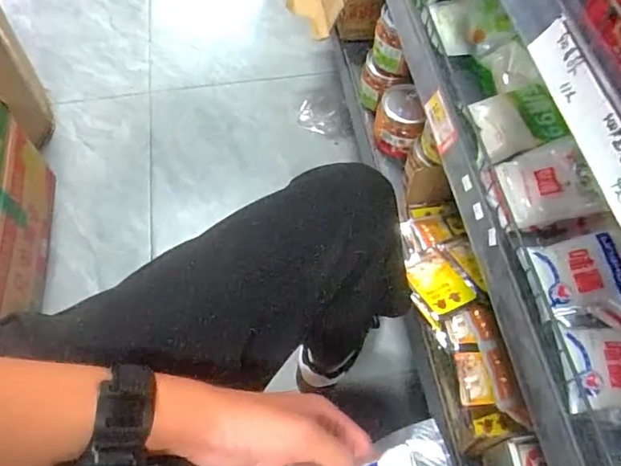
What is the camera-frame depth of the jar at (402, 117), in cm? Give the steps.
Opposite edges: (408, 83), (390, 157)
Actual size across the line of sight ≈ 14.0 cm
Size in the image = √((408 - 390)² + (157 - 83)²) = 76 px
Focal length ≈ 510 px
Depth = focal length × actual size / size in the image = 510 × 14.0 / 76 = 93.9 cm
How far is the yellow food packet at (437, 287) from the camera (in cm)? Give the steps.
Opposite edges: (419, 260), (459, 308)
Actual size across the line of sight ≈ 9.6 cm
Size in the image = √((459 - 419)² + (308 - 260)²) = 62 px
Depth = focal length × actual size / size in the image = 510 × 9.6 / 62 = 79.0 cm
